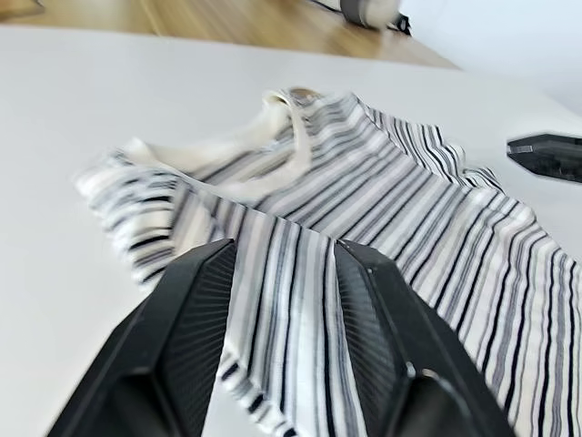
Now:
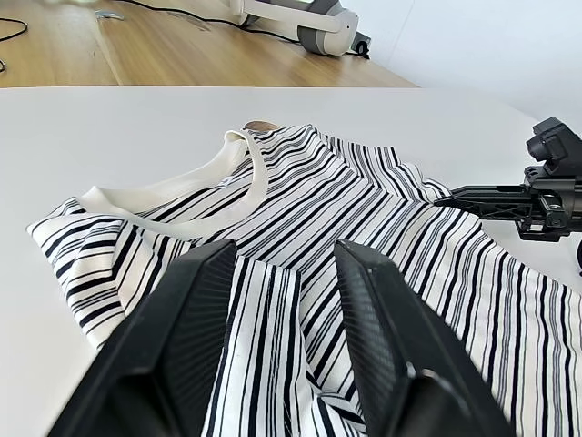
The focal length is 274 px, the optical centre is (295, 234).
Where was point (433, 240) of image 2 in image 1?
[484, 229]
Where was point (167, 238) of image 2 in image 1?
[219, 198]
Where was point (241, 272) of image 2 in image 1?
[297, 240]
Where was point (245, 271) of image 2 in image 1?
[300, 239]
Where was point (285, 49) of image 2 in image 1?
[325, 17]
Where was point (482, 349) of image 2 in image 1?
[537, 344]
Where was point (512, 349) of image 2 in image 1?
[567, 346]
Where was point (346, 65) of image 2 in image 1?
[386, 39]
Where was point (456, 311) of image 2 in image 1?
[512, 304]
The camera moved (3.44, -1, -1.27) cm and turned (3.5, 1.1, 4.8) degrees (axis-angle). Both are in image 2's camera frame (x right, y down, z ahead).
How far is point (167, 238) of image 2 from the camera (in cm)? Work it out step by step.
In image 1: (219, 198)
Lens distortion: small
Without the rotation = (219, 198) rotated by (-3.5, -1.1, -4.8) degrees = (212, 221)
Shift in x = 212 − 167 = 45 px
Pixels from centre = 212 − 295 = -83 px
Depth = (focal length × move right − pixels from centre × move ahead) ÷ shift = (274 × 3.44 − (-83) × (-1.27)) ÷ 45 = (942.56 − 105.41) ÷ 45 = 837.15 ÷ 45 = 18.6 cm
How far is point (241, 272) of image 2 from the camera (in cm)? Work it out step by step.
In image 1: (297, 240)
Lens distortion: small
Without the rotation = (297, 240) rotated by (-3.5, -1.1, -4.8) degrees = (293, 257)
Shift in x = 293 − 241 = 52 px
Pixels from centre = 293 − 295 = -2 px
Depth = (focal length × move right − pixels from centre × move ahead) ÷ shift = (274 × 3.44 − (-2) × (-1.27)) ÷ 52 = (942.56 − 2.54) ÷ 52 = 940.02 ÷ 52 = 18.1 cm
